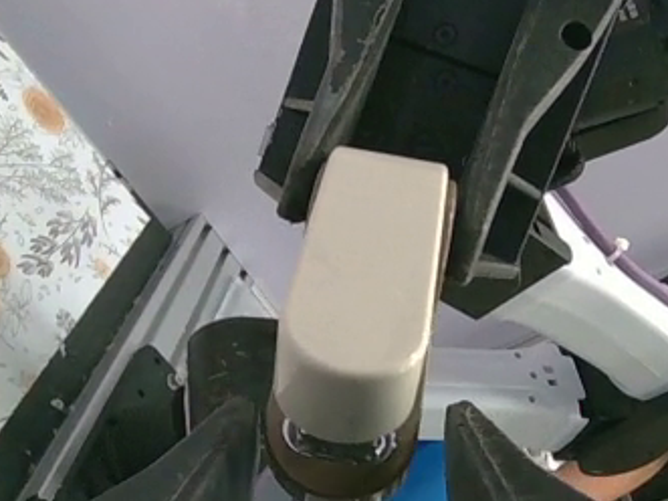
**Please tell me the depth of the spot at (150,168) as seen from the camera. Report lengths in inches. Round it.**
Its depth is about 30 in.

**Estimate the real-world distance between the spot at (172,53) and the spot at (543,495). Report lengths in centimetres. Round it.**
68 cm

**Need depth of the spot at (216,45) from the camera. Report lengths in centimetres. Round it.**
That's 71 cm.

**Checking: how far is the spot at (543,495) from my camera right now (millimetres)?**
Depth: 92 mm.

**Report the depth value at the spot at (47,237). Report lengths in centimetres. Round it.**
Roughly 57 cm from the viewpoint.

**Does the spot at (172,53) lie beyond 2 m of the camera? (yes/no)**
no

